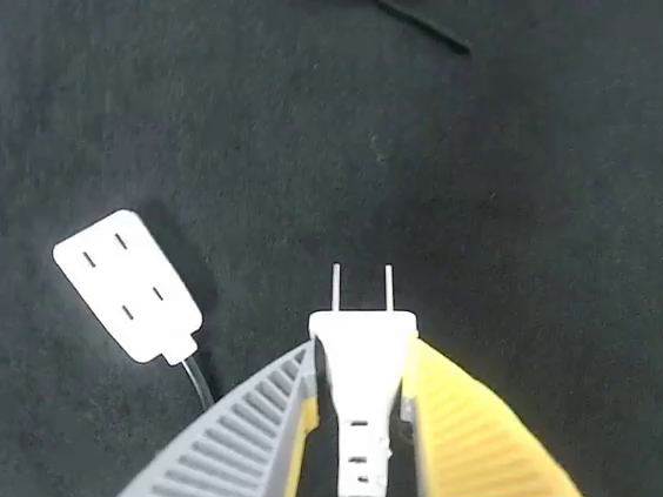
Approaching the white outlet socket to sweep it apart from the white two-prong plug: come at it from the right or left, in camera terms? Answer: Right
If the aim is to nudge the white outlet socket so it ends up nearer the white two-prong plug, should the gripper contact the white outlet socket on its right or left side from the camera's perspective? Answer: Left
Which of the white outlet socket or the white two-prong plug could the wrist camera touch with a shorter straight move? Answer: The white two-prong plug
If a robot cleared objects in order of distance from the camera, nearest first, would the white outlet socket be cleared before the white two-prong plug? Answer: No
